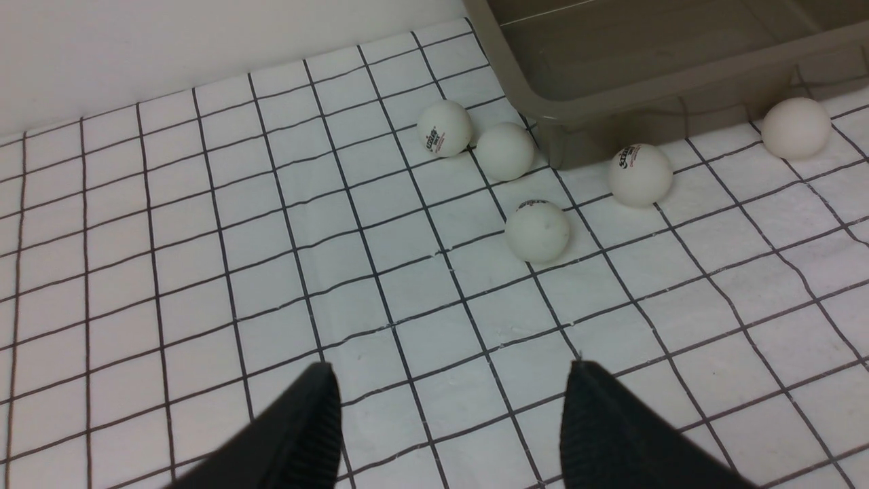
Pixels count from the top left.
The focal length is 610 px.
Question: will need to grip the white table tennis ball seen at x=641, y=172, how wide is it
Use millimeters. No need to be exact. Number only.
Answer: 39

